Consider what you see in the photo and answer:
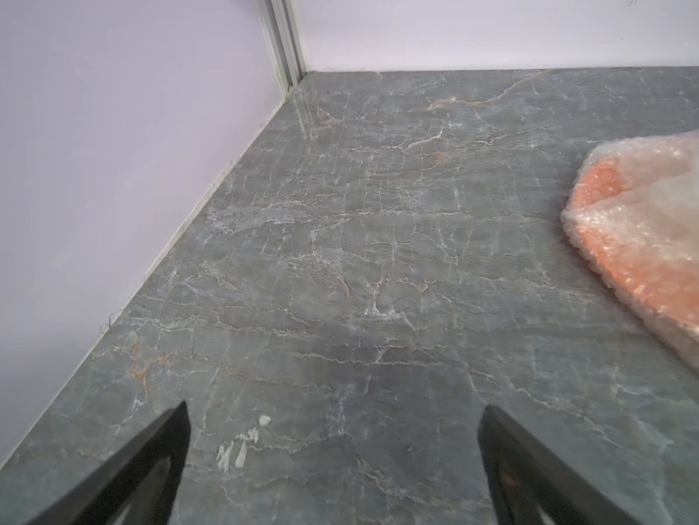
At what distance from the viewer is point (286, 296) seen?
22.6 cm

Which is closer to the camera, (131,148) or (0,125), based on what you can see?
(0,125)

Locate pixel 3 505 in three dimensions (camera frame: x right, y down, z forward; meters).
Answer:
(-0.230, 0.151, 0.174)

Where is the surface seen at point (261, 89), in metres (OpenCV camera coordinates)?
(-0.136, -0.246, 0.434)

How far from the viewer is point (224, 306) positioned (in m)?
0.227

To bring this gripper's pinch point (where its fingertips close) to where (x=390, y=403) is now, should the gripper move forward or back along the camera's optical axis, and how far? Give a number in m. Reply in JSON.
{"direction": "forward", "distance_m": 0.083}

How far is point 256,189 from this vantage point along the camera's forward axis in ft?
1.045

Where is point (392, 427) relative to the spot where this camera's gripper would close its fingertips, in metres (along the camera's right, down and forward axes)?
(0.033, 0.039, 0.077)

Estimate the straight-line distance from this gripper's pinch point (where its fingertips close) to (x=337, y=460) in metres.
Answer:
0.090

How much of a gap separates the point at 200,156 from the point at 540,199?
1.181 ft

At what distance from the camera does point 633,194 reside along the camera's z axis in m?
0.232

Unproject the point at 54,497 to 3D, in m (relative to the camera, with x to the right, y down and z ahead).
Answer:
(-0.188, 0.140, 0.171)

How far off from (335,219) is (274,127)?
0.208m

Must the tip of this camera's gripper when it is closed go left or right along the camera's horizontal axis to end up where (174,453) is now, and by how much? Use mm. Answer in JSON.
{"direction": "left", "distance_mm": 44}

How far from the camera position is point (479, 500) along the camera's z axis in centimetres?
15.2

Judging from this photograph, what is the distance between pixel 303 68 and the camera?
1.412ft

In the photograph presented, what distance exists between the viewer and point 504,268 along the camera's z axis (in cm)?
22.2

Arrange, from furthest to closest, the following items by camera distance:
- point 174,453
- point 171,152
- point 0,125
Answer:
point 171,152 → point 0,125 → point 174,453

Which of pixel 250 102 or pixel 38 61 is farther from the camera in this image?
pixel 250 102

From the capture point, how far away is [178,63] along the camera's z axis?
12.22 inches

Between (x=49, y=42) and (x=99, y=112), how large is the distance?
51 millimetres

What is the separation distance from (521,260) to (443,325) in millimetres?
78

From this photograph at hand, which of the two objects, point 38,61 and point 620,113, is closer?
point 38,61

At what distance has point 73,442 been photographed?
0.191 metres

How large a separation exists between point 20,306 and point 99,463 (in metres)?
0.129

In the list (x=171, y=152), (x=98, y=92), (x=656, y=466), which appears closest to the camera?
(x=656, y=466)

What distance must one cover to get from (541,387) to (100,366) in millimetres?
312
